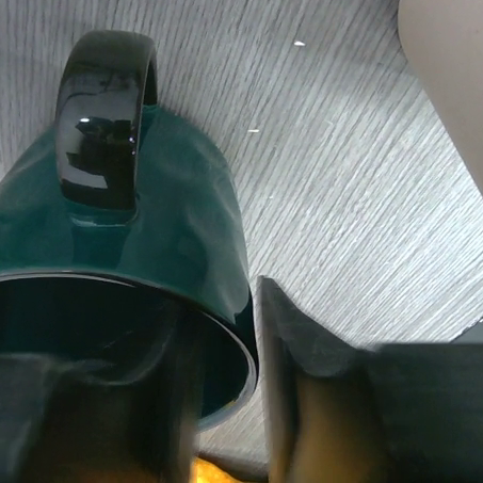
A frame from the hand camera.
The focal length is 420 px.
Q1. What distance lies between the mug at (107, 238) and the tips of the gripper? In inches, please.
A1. 2.6 in

